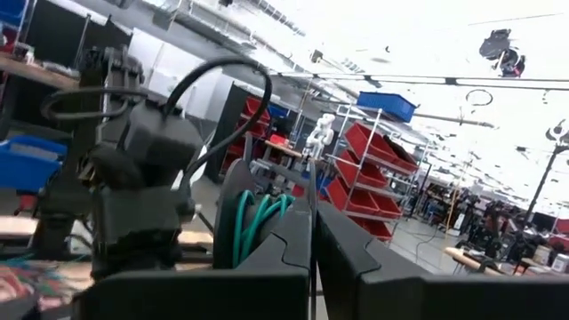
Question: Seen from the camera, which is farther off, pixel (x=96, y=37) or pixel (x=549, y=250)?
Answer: pixel (x=96, y=37)

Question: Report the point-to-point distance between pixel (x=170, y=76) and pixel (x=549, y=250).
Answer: roughly 4.77 meters

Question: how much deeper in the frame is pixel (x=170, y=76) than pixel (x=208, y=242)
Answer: roughly 3.64 meters

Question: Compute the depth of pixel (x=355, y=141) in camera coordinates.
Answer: roughly 3.20 meters

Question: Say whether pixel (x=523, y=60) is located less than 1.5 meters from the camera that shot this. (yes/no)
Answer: no

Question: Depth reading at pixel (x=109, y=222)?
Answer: roughly 0.22 meters

